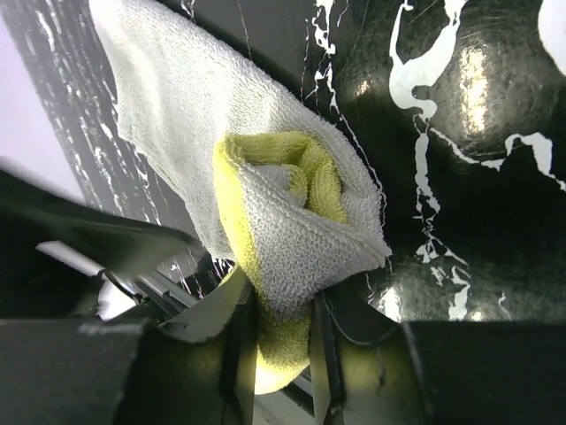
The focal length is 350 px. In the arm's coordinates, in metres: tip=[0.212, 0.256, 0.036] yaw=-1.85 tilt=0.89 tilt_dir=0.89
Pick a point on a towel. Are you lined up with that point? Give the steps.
Towel: at (281, 198)
Where the gripper would land if it went straight down: (323, 238)
Offset right in the picture ~ 0.021 m, after correcting for the viewing angle (in raw pixels, the point is left of the landing spot)
Offset up in the picture ~ 0.046 m
Picture right, in the arm's axes = (cos(yaw), sin(yaw)) = (cos(-1.85), sin(-1.85)) = (-0.276, -0.961)
Picture up, in the arm's axes = (-sin(yaw), cos(yaw)) = (0.961, -0.276)
Move = offset right * picture right + offset up * picture up = 0.021 * (-0.276, -0.961) + 0.046 * (0.961, -0.276) = (0.038, -0.033) m
Goal = tip + move = (0.212, 0.256) + (0.038, -0.033) = (0.250, 0.223) m
Distance to move = sqrt(0.038**2 + (-0.033)**2) = 0.050 m
Lined up (within 0.02 m)? 0.050 >= 0.02, so no
